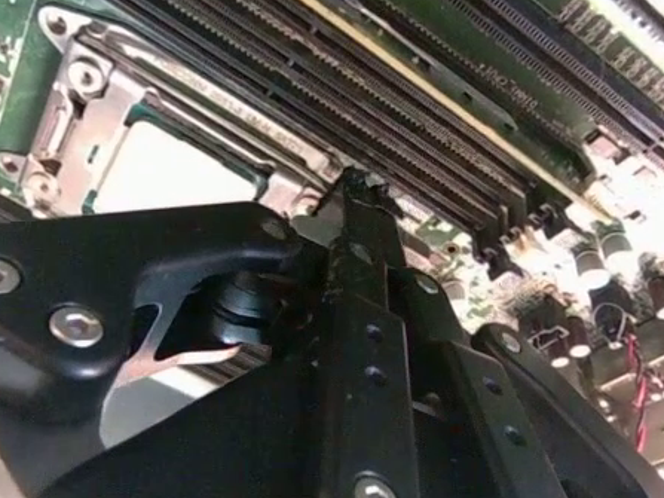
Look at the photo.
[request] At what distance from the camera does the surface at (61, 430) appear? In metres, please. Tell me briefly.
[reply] Looking through the camera, the surface at (61, 430) is about 0.068 metres away.
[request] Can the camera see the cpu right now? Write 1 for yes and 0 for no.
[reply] 1
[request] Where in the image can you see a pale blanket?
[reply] I can't find the pale blanket in this picture.
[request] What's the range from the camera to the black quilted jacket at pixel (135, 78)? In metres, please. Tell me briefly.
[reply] This photo doesn't show any black quilted jacket.
